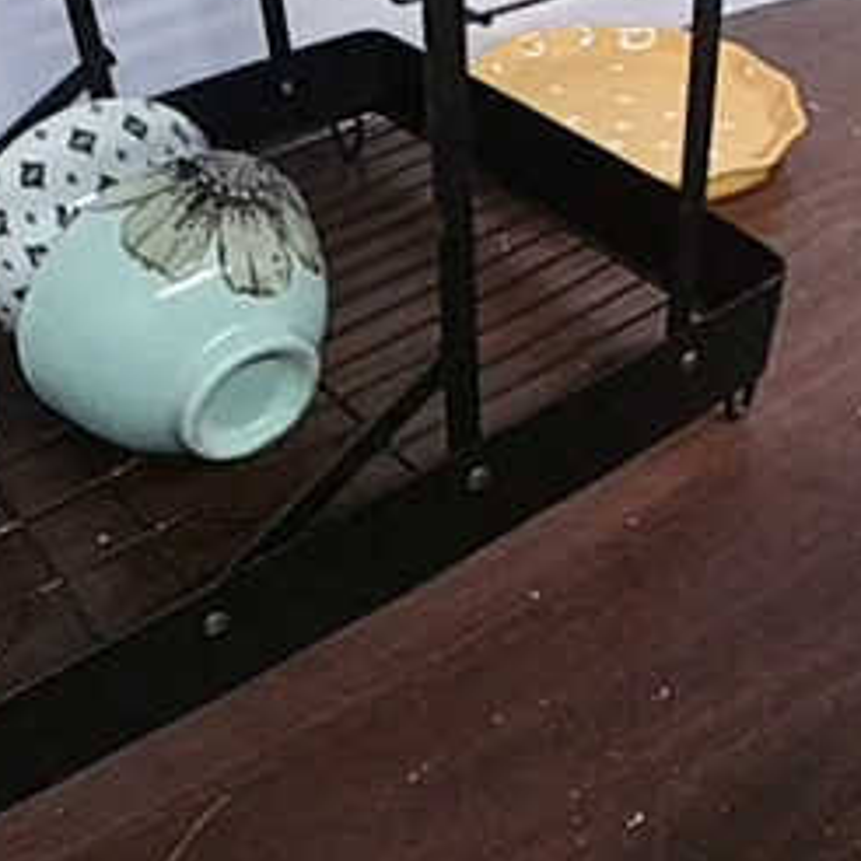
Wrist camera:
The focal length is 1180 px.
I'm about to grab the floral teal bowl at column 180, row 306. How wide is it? roughly 3.9 inches
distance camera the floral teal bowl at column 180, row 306 roughly 14.5 inches
